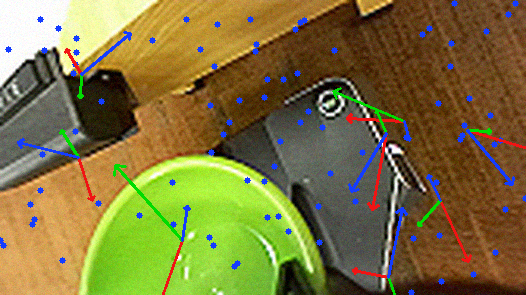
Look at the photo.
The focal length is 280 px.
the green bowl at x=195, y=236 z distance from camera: 7.4 inches
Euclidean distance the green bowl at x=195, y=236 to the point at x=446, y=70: 31.3 inches
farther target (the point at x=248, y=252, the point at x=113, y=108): the point at x=113, y=108
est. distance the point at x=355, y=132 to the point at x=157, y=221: 19.2 inches
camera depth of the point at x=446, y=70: 28.8 inches
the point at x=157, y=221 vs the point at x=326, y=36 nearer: the point at x=157, y=221
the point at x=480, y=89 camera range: 27.8 inches
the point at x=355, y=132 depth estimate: 23.1 inches
